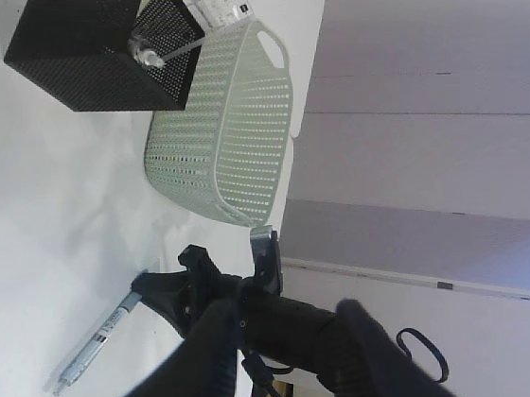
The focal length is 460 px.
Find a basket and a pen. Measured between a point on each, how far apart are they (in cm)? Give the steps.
Basket: at (214, 156), depth ≈ 43.0 cm
Pen: at (87, 353), depth ≈ 42.3 cm
Gap across the image ≈ 21.2 cm
Depth gap = 43.0 - 42.3 = 0.7 cm
Total distance = sqrt(gap across the image^2 + depth gap^2) = sqrt(21.2^2 + 0.7^2) = 21.2 cm
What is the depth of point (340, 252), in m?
1.63
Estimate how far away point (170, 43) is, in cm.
37.9
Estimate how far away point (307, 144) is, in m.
2.01
